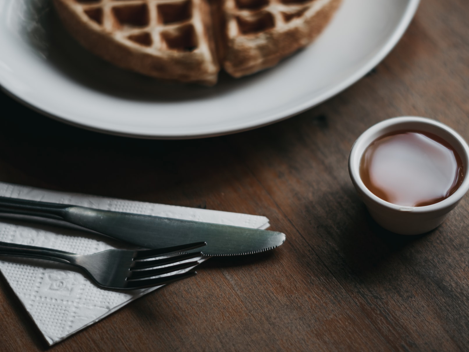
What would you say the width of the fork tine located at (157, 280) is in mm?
Roughly 4 mm.
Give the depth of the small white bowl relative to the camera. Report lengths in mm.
Approximately 325 mm.
